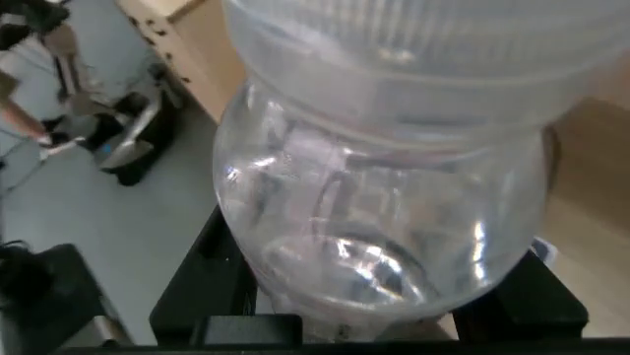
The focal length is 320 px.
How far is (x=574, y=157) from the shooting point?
46.2 centimetres

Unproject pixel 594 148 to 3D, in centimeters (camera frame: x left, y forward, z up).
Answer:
(-39.3, 44.9, 4.0)

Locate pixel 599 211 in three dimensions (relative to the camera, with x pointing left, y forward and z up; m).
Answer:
(-0.370, 0.414, -0.045)

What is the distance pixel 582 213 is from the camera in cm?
42.1

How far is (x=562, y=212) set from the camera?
43.0 centimetres

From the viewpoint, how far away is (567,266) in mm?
397

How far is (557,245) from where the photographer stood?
0.413 metres

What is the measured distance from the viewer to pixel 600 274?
381 mm

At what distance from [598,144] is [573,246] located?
15.3 cm

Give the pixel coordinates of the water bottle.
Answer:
[384, 187]

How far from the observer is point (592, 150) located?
45.1 centimetres

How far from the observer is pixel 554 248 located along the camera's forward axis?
412mm
